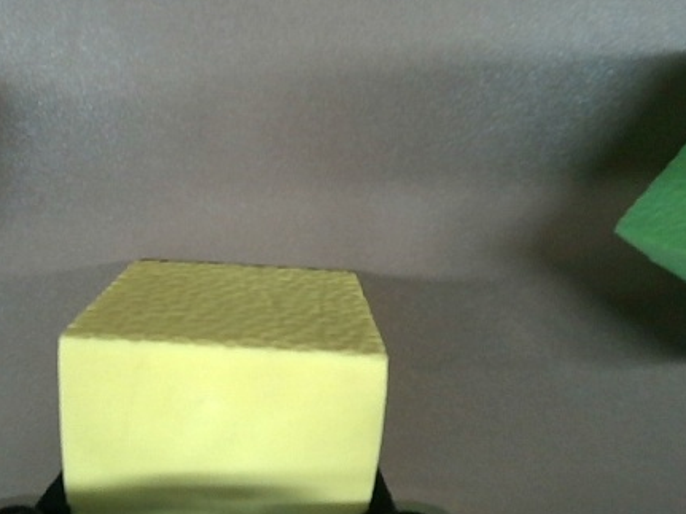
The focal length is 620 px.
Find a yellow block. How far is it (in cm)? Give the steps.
Location: (223, 385)
Opposite edges: (62, 443), (379, 443)
Apparent size = 379 - 62 = 317 px
True size ≈ 6.0 cm
Distance = focal length × true size / apparent size = 620 × 6.0 / 317 = 11.7 cm
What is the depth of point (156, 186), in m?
0.164
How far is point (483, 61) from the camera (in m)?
0.153
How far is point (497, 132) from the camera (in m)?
0.157
